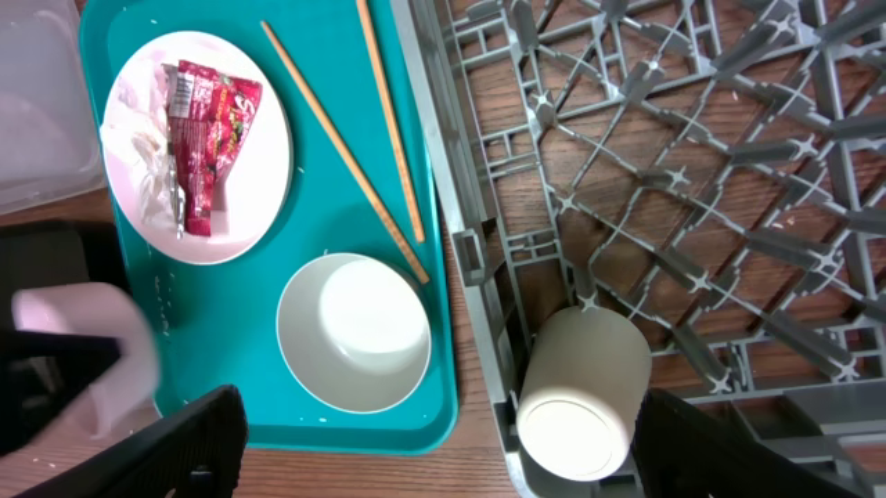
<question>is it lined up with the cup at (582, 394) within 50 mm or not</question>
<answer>no</answer>
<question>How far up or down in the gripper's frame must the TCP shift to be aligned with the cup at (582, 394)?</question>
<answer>down: 8 cm</answer>
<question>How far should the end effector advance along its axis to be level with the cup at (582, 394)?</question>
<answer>about 10 cm</answer>
